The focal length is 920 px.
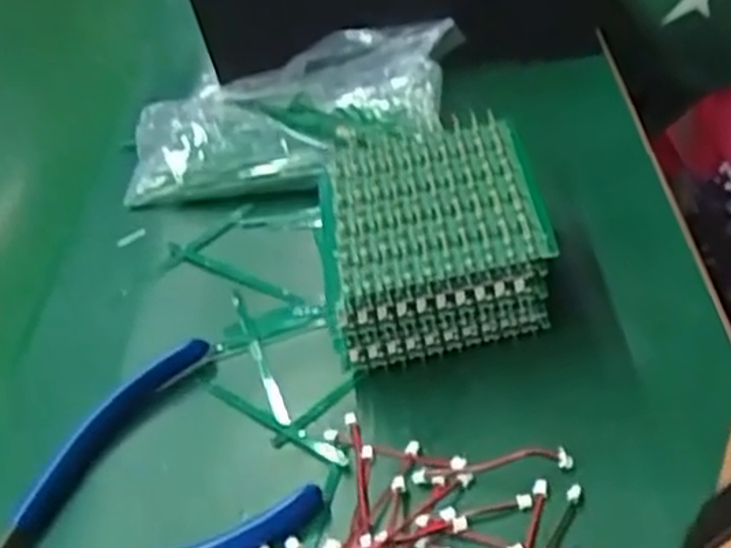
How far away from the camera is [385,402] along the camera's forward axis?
0.362 meters

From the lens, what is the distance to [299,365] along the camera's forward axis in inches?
15.25

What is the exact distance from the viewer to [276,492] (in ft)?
1.164

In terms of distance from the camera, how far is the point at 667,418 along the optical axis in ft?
1.123

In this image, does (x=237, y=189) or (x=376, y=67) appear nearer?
(x=237, y=189)

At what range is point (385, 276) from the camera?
1.097ft

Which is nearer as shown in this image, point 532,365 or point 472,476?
point 472,476

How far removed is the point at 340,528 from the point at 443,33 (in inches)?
11.57

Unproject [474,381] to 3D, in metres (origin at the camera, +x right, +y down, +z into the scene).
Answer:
(0.043, 0.042, 0.360)

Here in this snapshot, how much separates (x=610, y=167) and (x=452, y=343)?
0.150 meters

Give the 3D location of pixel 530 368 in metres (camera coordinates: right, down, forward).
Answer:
(0.065, 0.037, 0.358)

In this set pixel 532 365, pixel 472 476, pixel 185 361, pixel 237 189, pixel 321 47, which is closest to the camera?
pixel 472 476

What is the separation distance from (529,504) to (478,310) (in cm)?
7.5

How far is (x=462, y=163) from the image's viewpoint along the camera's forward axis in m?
0.375

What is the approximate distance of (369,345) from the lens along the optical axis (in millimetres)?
357

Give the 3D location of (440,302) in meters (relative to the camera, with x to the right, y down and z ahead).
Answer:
(0.028, 0.011, 0.344)

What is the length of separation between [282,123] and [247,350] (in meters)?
0.140

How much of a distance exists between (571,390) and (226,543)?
0.137m

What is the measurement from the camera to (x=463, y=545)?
302 mm

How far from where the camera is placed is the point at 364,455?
0.341m

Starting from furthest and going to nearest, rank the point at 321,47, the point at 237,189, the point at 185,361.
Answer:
the point at 321,47 > the point at 237,189 > the point at 185,361

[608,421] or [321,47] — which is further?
[321,47]

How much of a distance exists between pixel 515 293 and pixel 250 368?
0.123 meters
